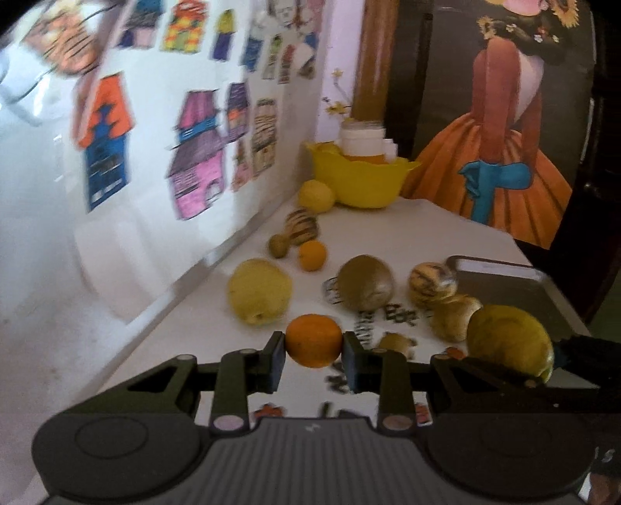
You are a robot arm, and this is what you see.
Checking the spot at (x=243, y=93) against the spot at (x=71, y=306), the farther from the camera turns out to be the spot at (x=243, y=93).
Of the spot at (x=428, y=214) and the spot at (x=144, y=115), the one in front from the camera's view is the spot at (x=144, y=115).
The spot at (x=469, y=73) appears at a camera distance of 23 in.
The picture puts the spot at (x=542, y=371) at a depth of 4 in.
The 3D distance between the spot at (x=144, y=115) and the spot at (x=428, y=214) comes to 22 in.
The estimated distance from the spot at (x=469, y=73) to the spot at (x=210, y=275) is 34 in.
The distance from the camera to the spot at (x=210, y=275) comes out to 12 in.
